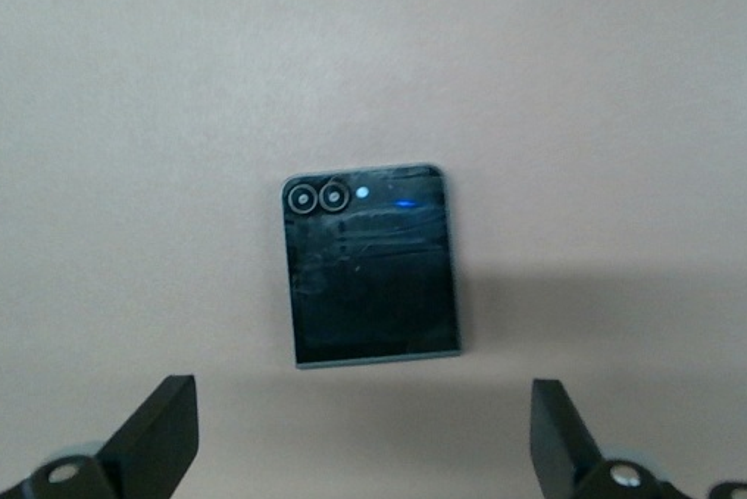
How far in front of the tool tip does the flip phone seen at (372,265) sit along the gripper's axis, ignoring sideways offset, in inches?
Estimated 3.2 inches.
